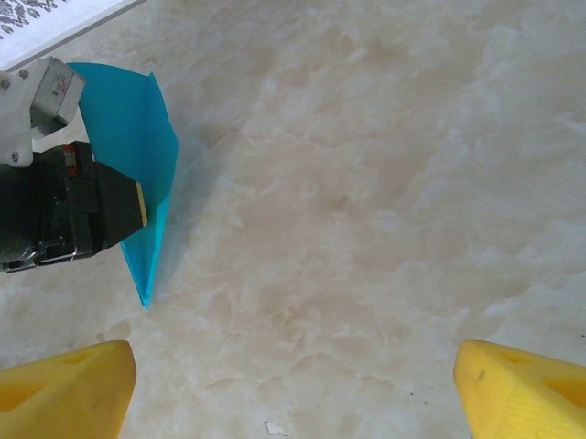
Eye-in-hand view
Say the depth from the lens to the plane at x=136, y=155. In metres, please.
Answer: 0.292 m.
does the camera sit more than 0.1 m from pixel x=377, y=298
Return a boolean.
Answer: True
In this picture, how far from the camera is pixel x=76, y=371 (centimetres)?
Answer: 7.2 cm.
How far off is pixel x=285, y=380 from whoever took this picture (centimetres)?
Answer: 23.0 cm.
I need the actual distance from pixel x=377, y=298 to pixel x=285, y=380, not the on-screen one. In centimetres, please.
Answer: 8.0 cm.
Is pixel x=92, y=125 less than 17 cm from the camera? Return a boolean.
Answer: False
